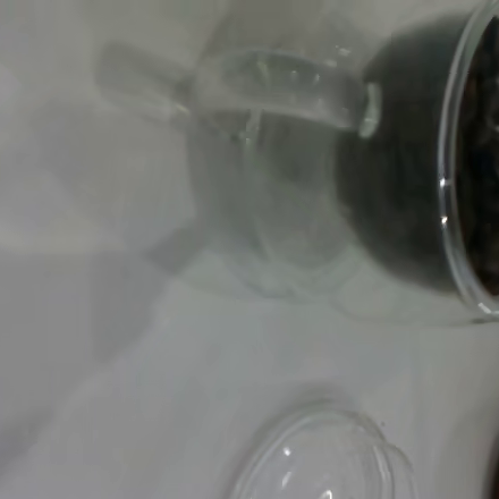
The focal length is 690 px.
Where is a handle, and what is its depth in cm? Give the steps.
Pixel: (277, 82)
Edge pixels: (284, 115), (294, 54)
Size in pixels = √((294 - 284)² + (115 - 54)²) = 62 px
Physical size ≈ 2.0 cm
Depth = focal length × physical size / size in pixels = 690 × 2.0 / 62 = 22.3 cm
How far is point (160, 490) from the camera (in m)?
0.207
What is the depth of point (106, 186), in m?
0.185
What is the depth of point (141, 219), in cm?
19.3
